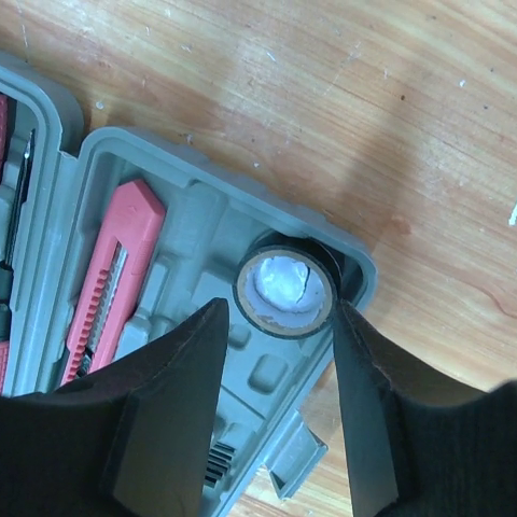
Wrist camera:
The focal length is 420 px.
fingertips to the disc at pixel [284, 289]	21 mm
